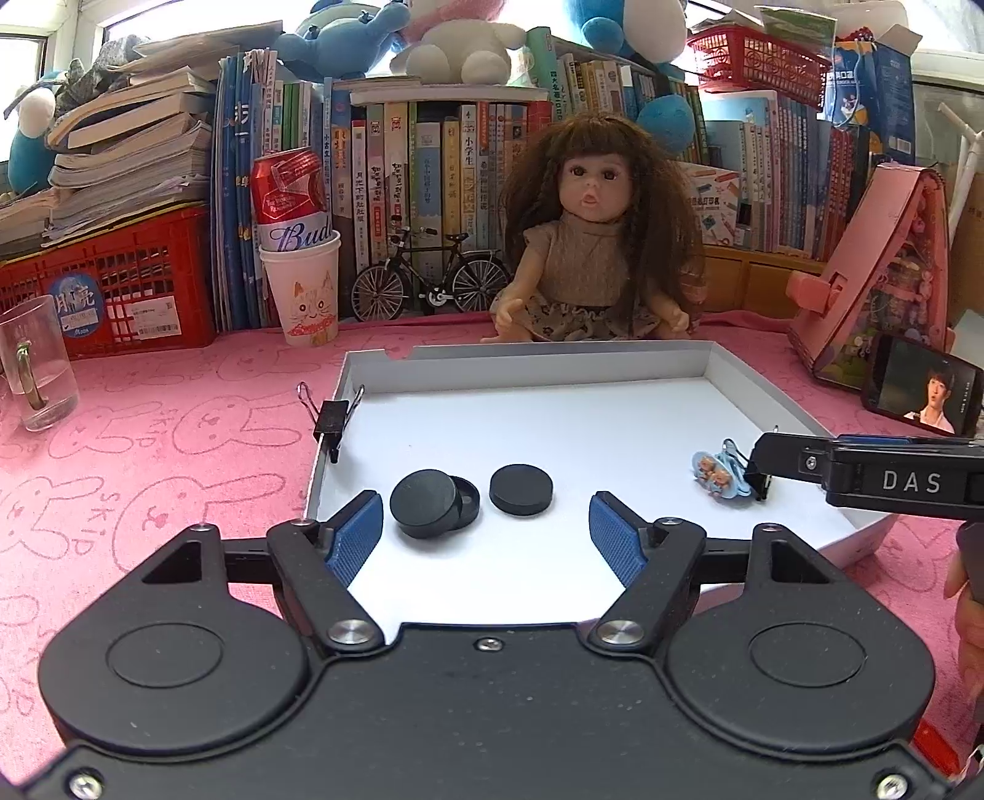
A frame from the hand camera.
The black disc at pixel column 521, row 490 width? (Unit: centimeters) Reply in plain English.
The black disc at pixel column 521, row 490 is approximately 3.3 cm in width.

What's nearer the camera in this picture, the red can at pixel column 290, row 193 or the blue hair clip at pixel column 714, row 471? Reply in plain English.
From the camera's viewpoint, the closer of the red can at pixel column 290, row 193 and the blue hair clip at pixel column 714, row 471 is the blue hair clip.

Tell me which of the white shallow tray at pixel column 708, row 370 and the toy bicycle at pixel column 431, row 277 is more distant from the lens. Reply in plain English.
Checking the white shallow tray at pixel column 708, row 370 against the toy bicycle at pixel column 431, row 277, the farther from the camera turns out to be the toy bicycle.

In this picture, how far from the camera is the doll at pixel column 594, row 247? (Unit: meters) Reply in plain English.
The range from the camera to the doll at pixel column 594, row 247 is 0.399 m.

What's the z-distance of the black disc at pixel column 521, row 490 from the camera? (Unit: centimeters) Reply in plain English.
The distance from the camera to the black disc at pixel column 521, row 490 is 23.1 cm.

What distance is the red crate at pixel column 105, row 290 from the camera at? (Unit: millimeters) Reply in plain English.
Seen from the camera, the red crate at pixel column 105, row 290 lies at a depth of 367 mm.

